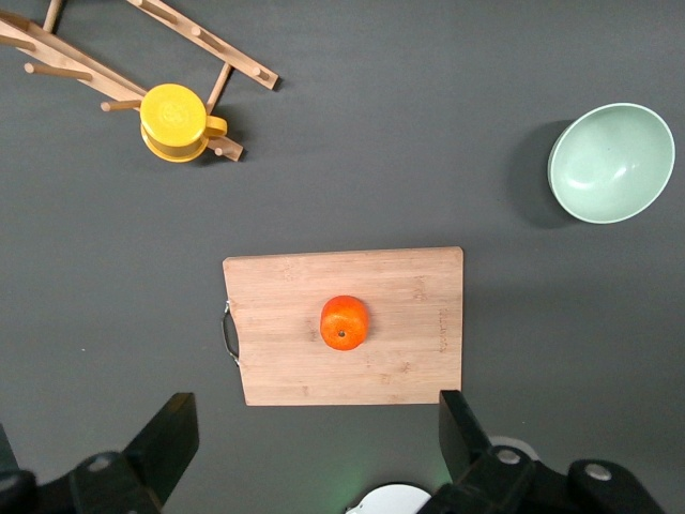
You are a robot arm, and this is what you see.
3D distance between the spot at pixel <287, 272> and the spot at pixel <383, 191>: 173 mm.
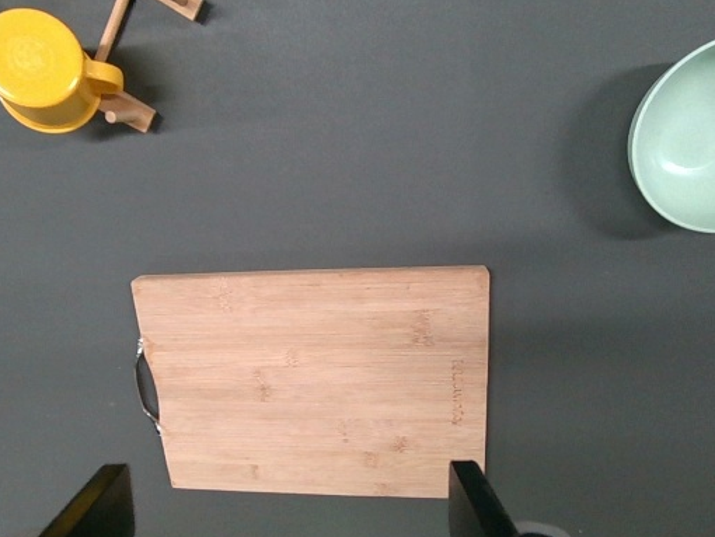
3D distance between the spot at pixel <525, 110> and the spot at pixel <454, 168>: 70 mm.
